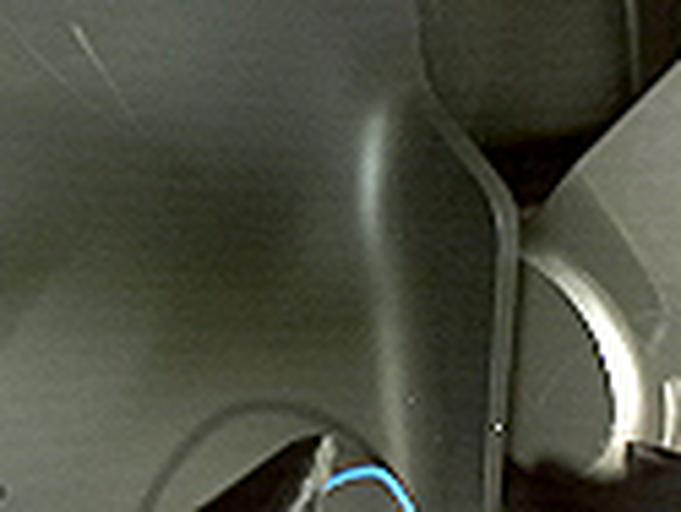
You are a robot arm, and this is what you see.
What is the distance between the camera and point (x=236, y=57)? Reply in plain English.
Seen from the camera, point (x=236, y=57) lies at a depth of 160 millimeters.

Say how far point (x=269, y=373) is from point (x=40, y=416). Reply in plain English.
From point (x=269, y=373) to point (x=40, y=416) it is 71 millimeters.

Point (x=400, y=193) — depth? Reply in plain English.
Along the camera's viewing axis, point (x=400, y=193) is 185 millimeters out.

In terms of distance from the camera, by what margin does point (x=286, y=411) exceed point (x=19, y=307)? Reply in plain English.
Depth-wise, point (x=286, y=411) exceeds point (x=19, y=307) by 45 millimeters.

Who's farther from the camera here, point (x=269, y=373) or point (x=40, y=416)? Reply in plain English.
From the camera's viewpoint, the farther of point (x=269, y=373) and point (x=40, y=416) is point (x=269, y=373).

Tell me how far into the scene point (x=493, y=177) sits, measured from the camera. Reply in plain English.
In camera coordinates, point (x=493, y=177) has a depth of 172 millimeters.

